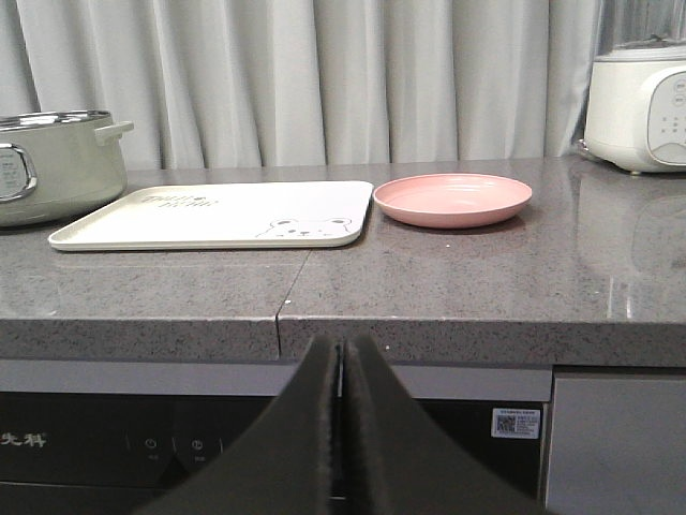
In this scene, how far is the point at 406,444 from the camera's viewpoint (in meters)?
0.075

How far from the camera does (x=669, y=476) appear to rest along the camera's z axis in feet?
1.509

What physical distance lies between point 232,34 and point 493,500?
1032 millimetres

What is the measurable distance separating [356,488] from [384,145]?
0.971m

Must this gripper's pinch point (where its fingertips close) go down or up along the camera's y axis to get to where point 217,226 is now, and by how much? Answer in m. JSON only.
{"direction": "up", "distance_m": 0.047}

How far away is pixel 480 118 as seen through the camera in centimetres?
100.6

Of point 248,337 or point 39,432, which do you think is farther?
point 39,432

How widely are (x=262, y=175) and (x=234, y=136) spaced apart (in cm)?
13.0

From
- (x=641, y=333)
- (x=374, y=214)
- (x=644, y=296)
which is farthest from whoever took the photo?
(x=374, y=214)

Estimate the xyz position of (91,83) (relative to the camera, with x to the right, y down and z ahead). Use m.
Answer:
(-0.510, -0.319, 1.085)

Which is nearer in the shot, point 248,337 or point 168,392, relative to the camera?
point 248,337

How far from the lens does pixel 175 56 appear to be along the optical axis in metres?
1.016

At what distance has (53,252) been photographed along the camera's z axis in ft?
2.075

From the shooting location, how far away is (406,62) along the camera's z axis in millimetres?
993

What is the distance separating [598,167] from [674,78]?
0.616 ft

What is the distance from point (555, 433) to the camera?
1.512 feet

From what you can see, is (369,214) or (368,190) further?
(368,190)

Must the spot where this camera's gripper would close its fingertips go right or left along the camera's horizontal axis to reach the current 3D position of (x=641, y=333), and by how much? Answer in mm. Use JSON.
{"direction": "right", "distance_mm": 228}

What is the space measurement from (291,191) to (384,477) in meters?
0.771

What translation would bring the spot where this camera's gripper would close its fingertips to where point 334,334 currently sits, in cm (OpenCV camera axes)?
(-0.7, 4.8, 32.2)

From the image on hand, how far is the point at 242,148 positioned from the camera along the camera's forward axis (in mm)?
1063

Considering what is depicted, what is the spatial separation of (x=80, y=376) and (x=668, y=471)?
0.533m

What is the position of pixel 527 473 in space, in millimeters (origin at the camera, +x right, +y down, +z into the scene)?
(166, 210, 482)

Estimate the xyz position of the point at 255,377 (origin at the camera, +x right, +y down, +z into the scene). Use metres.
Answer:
(-0.079, 0.124, 0.480)

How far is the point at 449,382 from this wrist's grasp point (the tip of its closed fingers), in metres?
0.365

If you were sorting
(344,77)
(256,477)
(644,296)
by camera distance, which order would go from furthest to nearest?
(344,77) → (644,296) → (256,477)

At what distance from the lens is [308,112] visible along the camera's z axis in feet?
3.342
